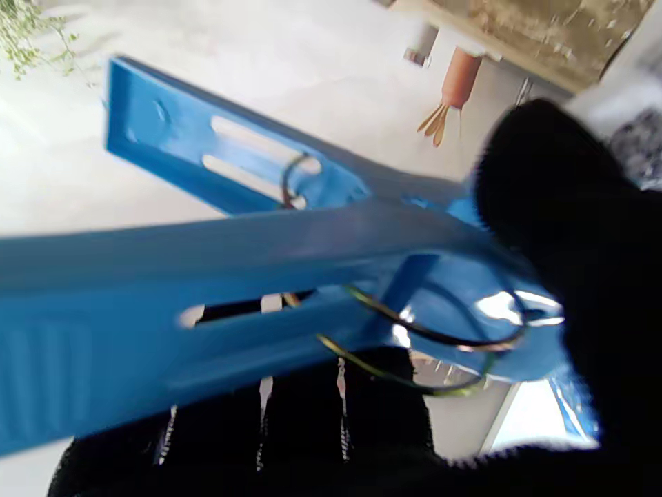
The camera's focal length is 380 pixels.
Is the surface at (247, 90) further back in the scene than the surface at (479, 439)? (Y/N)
N

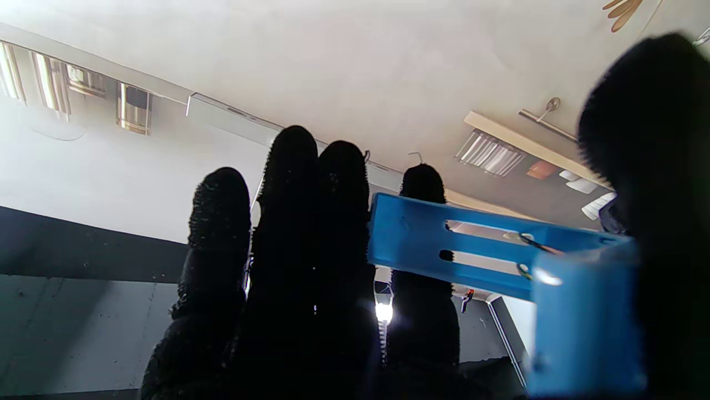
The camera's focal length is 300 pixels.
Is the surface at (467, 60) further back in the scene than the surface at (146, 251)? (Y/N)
N

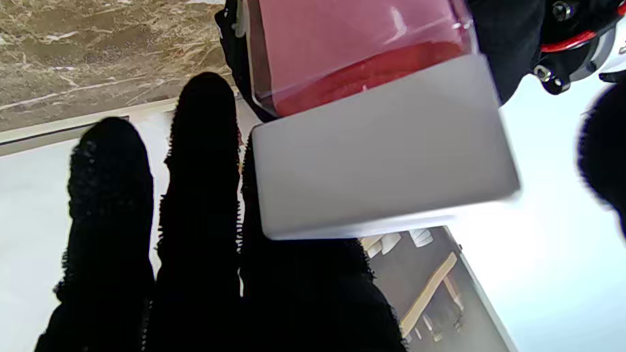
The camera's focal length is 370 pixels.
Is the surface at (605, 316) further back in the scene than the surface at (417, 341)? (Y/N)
Y

